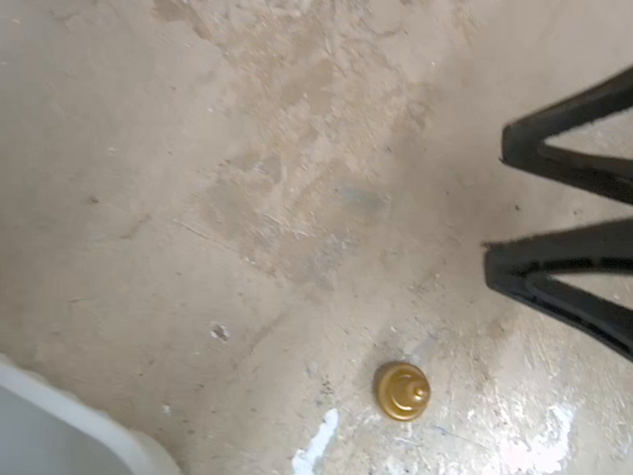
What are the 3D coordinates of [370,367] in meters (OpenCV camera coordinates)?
(0.028, 0.061, 0.222)

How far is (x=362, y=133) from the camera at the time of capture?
261 millimetres

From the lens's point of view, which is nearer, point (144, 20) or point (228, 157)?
point (228, 157)

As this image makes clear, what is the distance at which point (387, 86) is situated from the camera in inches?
10.64

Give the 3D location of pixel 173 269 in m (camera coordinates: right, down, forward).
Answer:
(-0.066, 0.015, 0.237)

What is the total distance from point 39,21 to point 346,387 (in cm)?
24.2

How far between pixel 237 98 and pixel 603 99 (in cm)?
18.9

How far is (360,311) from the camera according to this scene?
0.230 metres

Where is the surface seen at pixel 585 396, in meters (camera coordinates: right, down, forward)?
(0.144, 0.080, 0.216)

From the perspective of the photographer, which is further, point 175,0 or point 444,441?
point 175,0

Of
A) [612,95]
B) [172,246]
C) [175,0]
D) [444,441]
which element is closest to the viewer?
[612,95]

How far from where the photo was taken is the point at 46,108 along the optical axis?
262mm

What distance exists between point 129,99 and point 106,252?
7.8 cm

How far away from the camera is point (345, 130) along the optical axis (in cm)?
26.1

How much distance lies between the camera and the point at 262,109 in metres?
0.264

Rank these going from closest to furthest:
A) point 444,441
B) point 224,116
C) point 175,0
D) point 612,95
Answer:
point 612,95 → point 444,441 → point 224,116 → point 175,0

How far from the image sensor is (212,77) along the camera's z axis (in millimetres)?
270

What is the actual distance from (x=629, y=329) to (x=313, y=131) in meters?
0.189

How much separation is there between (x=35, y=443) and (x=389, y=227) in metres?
0.181

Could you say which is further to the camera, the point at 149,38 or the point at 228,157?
the point at 149,38

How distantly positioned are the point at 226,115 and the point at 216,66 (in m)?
0.029

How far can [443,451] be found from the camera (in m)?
0.210

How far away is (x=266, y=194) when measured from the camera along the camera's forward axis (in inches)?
9.81
